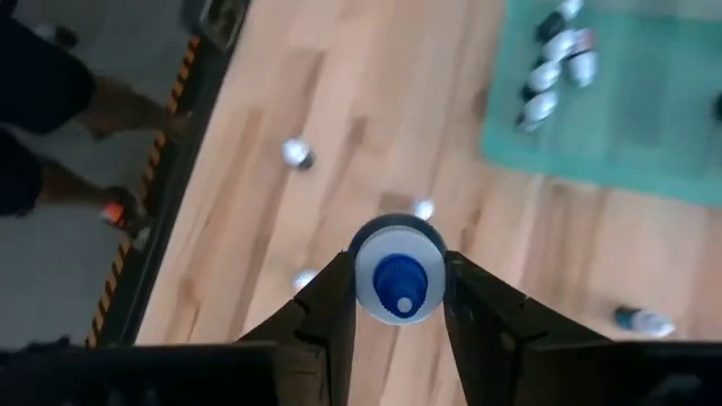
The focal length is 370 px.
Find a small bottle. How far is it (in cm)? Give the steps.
Pixel: (299, 158)
Endpoints: (283, 145), (312, 164)
Size in pixels = √((312 − 283)² + (164 − 145)²) = 35 px
Real size ≈ 3.2 cm
Distance from the camera = focal length × real size ÷ size in pixels = 370 × 3.2 ÷ 35 = 33.8 cm
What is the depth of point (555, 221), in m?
0.312
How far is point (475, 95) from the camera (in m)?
0.337
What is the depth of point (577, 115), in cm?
32.3
